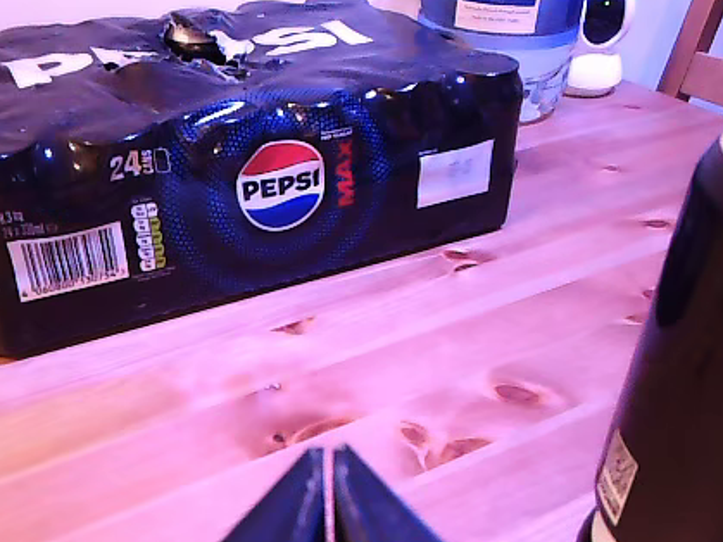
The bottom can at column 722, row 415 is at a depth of 0.164 m.
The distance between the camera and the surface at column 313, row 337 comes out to 0.463 m.
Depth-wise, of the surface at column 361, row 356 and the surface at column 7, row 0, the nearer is the surface at column 361, row 356.
